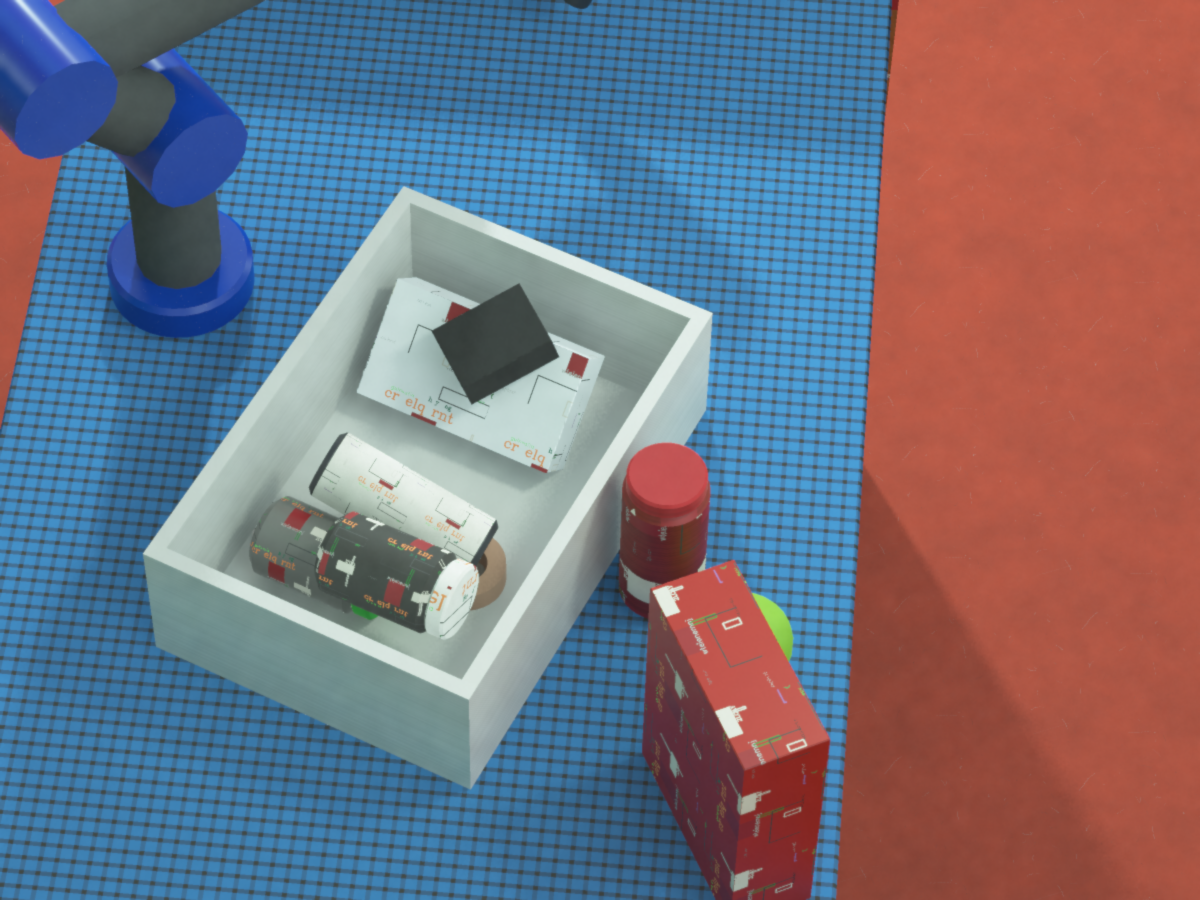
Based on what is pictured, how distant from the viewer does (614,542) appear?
2.830 m

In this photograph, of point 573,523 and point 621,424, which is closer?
point 573,523

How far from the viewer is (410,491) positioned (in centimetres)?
276.9

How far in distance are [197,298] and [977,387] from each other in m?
1.217

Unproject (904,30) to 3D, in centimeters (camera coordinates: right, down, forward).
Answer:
(33.5, -46.2, 422.3)

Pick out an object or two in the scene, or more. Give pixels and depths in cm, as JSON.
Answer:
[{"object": "jar", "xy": [662, 521], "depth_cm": 271.0}, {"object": "can", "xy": [400, 499], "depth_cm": 276.6}]

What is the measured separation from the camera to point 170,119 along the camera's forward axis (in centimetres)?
278.5

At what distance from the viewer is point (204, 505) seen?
8.980 feet

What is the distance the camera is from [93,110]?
269.4 centimetres

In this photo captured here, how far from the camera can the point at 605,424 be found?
291.5cm

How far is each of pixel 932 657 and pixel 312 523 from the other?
43.62 inches

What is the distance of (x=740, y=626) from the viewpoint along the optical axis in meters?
2.559

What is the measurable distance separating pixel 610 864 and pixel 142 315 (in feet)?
1.931

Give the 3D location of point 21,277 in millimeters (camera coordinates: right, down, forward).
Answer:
(-603, -180, 3999)

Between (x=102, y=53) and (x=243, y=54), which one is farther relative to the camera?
(x=243, y=54)

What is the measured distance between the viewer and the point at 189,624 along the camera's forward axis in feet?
9.000

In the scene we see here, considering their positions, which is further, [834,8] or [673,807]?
[834,8]

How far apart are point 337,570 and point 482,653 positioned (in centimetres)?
12.8
